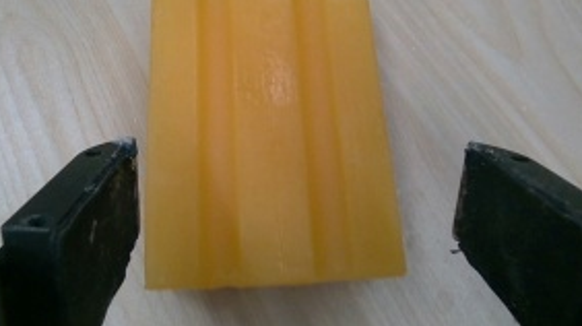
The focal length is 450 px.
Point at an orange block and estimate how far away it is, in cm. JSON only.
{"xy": [273, 213], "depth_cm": 12.6}
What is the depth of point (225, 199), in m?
0.13
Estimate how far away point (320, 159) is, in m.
0.13
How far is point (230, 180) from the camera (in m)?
0.13
